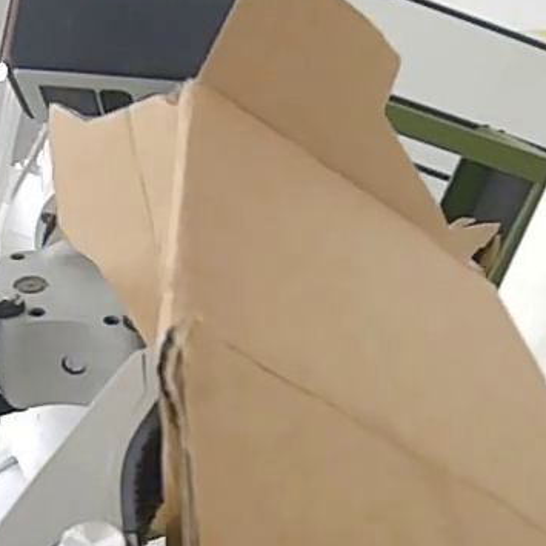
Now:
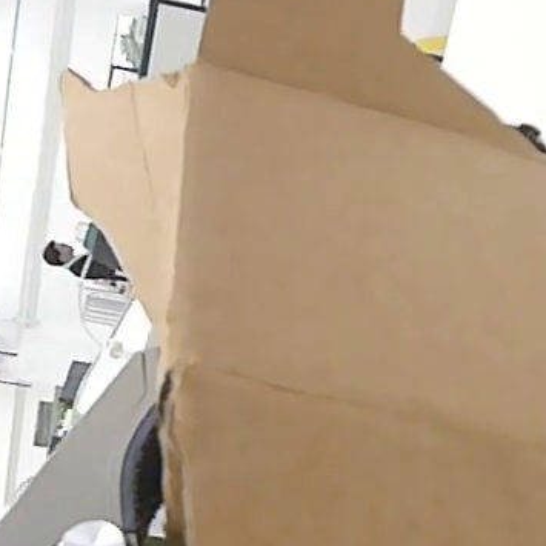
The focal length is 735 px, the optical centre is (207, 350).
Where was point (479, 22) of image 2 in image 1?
out of view
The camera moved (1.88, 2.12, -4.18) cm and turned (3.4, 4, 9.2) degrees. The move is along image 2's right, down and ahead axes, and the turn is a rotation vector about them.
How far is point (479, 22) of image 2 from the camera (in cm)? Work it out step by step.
In image 1: out of view, so can't triangulate
Depth by eye ≈ 49.1 cm
